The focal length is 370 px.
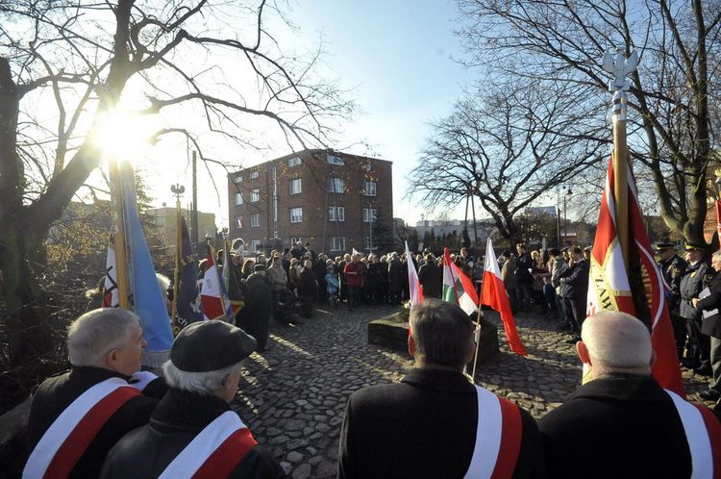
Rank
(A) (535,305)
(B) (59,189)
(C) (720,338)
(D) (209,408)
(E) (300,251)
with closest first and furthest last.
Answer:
(D) (209,408) < (C) (720,338) < (B) (59,189) < (A) (535,305) < (E) (300,251)

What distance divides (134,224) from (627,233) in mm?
4251

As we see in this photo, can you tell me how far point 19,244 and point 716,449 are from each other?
7155 mm

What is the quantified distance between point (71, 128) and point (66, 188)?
2.21 m

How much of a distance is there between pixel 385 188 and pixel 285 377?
34432 mm

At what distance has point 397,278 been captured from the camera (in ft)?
40.2

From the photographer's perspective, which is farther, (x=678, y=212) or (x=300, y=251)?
(x=300, y=251)

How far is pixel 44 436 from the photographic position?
1.70 metres

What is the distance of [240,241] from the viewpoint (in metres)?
10.8

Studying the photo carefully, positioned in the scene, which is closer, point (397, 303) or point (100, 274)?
point (100, 274)

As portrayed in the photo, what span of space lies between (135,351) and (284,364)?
15.8 feet

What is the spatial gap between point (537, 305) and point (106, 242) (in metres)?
12.2

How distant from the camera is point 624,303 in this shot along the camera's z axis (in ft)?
8.58

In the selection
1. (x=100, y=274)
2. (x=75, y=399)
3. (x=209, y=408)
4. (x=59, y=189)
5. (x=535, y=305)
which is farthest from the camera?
(x=535, y=305)

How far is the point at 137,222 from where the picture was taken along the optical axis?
3652 mm

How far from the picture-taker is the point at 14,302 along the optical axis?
4.82m

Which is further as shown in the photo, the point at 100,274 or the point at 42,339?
the point at 100,274

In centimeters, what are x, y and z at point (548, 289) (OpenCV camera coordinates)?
(493, 130, 968)

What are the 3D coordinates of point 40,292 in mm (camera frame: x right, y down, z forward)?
(-4362, 728, 5035)

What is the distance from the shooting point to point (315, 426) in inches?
168

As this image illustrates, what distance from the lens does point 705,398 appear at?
468 centimetres

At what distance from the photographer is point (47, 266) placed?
5.47 meters

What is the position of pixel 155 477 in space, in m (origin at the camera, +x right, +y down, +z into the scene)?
(-0.74, 0.85, 1.32)
